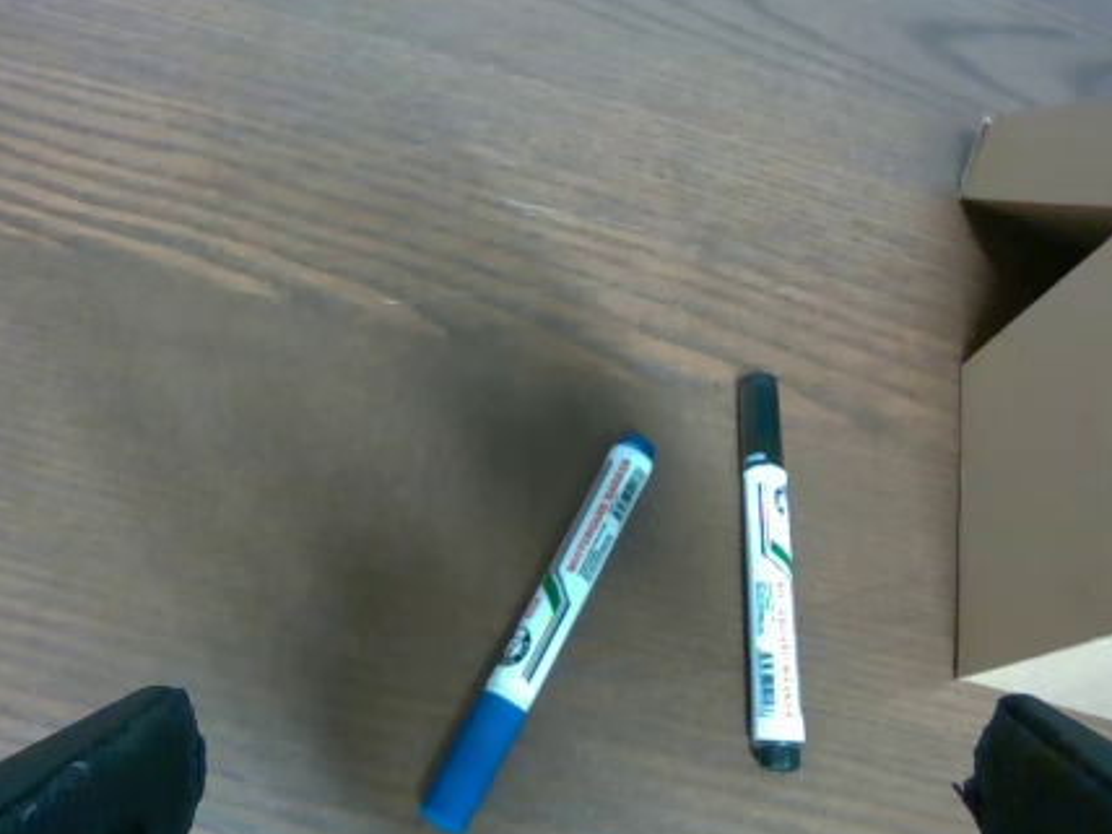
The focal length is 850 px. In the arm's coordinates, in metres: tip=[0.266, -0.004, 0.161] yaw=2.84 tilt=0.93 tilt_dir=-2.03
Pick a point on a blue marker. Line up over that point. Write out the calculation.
Blue marker: at (487, 736)
Where the gripper would land: (461, 809)
Offset right in the image ≈ 0.006 m
Offset up in the image ≈ 0.020 m
Image right, in the arm's axes = (cos(yaw), sin(yaw)) = (cos(2.84), sin(2.84)) = (-0.955, 0.297)
Image up, in the arm's axes = (-sin(yaw), cos(yaw)) = (-0.297, -0.955)
Move = offset right * image right + offset up * image up = 0.006 * (-0.955, 0.297) + 0.020 * (-0.297, -0.955) = (-0.012, -0.017) m
New position = tip + move = (0.266, -0.004) + (-0.012, -0.017) = (0.254, -0.021) m
Length of the move = sqrt((-0.012)^2 + (-0.017)^2) = 0.021 m
Lined up before the move (within 0.02 m)? 0.021 >= 0.02, so no
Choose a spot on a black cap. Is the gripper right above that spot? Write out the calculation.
Black cap: at (759, 385)
Where the gripper would land: (461, 809)
Offset right in the image ≈ 0.101 m
Offset up in the image ≈ 0.149 m
Image right, in the arm's axes = (cos(yaw), sin(yaw)) = (cos(2.84), sin(2.84)) = (-0.955, 0.297)
Image up, in the arm's axes = (-sin(yaw), cos(yaw)) = (-0.297, -0.955)
Move = offset right * image right + offset up * image up = 0.101 * (-0.955, 0.297) + 0.149 * (-0.297, -0.955) = (-0.141, -0.112) m
New position = tip + move = (0.266, -0.004) + (-0.141, -0.112) = (0.125, -0.116) m
Length of the move = sqrt((-0.141)^2 + (-0.112)^2) = 0.180 m
Lined up (within 0.02 m)? 0.180 >= 0.02, so no
